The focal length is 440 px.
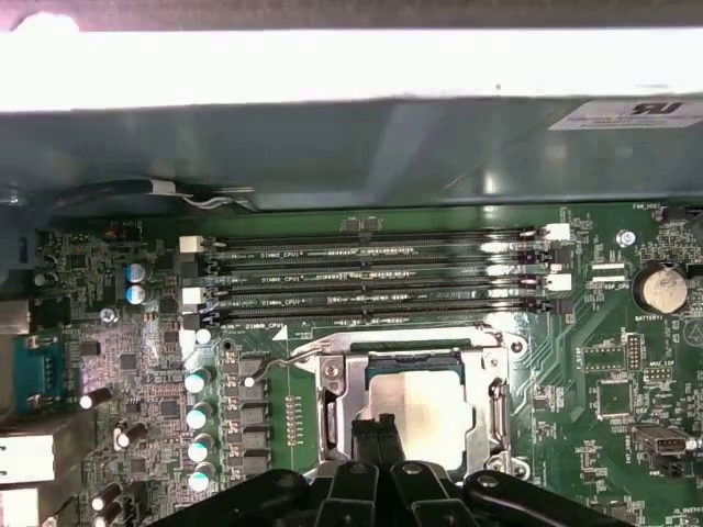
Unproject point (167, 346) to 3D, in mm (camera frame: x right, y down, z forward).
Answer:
(-78, 34, 187)

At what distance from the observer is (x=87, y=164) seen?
0.109 m

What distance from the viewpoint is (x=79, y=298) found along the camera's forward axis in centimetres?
18.5

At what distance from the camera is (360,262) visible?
188 mm

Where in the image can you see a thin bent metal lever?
(280, 360)

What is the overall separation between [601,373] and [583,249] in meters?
0.057

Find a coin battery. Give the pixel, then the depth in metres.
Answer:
[665,288], 0.190 metres

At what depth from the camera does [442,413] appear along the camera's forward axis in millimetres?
184

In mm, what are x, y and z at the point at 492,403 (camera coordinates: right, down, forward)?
(62, 58, 187)

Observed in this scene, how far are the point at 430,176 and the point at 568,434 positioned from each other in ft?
0.459

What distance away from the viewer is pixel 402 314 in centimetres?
18.9

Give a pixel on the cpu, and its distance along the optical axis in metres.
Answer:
(427,401), 0.183 metres

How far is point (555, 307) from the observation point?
0.176 m

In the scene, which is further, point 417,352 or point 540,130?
point 417,352

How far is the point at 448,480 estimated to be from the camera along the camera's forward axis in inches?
4.22

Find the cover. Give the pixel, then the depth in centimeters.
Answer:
(331, 384), 18.6 centimeters

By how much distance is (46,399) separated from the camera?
17.9 centimetres

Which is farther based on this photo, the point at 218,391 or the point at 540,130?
the point at 218,391

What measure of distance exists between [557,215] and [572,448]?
10.5 centimetres

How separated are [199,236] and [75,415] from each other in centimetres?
8.9
